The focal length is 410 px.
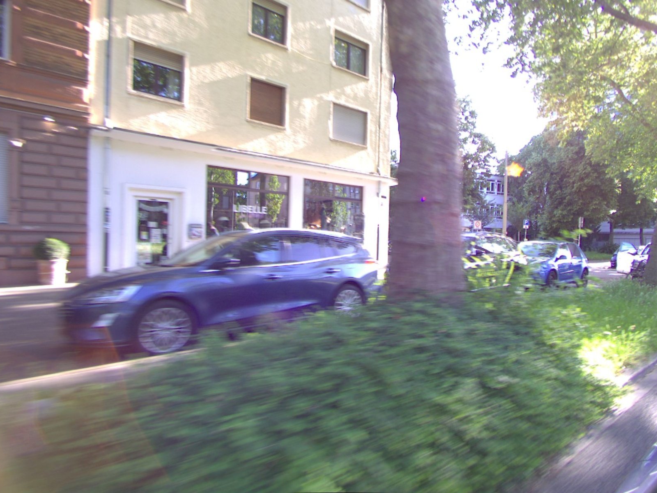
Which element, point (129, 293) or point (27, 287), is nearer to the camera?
point (129, 293)

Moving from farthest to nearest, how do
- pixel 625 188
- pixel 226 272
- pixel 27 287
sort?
pixel 625 188, pixel 27 287, pixel 226 272

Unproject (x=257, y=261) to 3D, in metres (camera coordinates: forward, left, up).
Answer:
(5.31, 0.92, -0.19)

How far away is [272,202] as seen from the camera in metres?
24.9

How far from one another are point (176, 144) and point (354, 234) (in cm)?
795

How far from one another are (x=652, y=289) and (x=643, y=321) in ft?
12.5

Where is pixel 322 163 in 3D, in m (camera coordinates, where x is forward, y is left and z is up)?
(15.48, 0.24, 3.03)

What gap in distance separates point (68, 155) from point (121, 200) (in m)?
1.68

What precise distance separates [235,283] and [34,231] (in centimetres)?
844

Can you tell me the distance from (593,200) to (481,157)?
13.6m

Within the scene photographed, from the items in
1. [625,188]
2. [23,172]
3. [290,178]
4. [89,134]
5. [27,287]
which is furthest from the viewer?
[625,188]

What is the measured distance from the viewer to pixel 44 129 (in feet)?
34.7

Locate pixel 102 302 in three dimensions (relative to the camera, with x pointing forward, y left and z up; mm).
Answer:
(4311, 2351, -557)

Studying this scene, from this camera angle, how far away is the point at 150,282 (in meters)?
4.51

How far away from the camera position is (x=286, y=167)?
49.9ft

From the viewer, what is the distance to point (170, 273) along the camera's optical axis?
15.4ft

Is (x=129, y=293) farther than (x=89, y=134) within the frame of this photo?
No

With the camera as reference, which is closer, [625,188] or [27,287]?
[27,287]

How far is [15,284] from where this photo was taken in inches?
400

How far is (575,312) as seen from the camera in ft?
20.4

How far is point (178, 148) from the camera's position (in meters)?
12.7

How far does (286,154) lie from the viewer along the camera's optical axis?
1519cm

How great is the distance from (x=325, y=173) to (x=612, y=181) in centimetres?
3610
